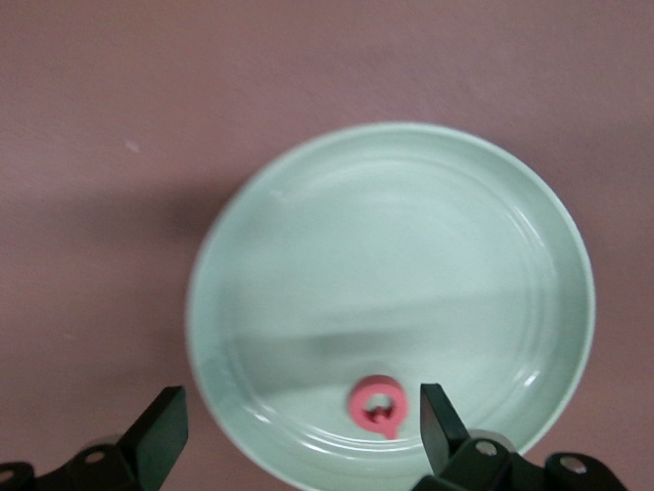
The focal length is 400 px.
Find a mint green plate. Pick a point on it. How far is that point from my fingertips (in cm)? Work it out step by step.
Where the fingertips would meet: pixel (303, 391), depth ≈ 16.4 cm
Mint green plate: pixel (403, 251), depth ≈ 20.6 cm
Ahead = object depth - fingertip depth = 20.6 - 16.4 = 4.2 cm
Right of the fingertips ≈ 4.9 cm
Down from the fingertips ≈ -5.8 cm
Straight-line distance = sqrt(ahead^2 + right^2 + down^2) = sqrt(4.2^2 + 4.9^2 + (-5.8)^2) = 8.7 cm
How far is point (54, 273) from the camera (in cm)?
20.6
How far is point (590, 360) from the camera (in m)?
0.22
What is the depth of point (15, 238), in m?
0.20
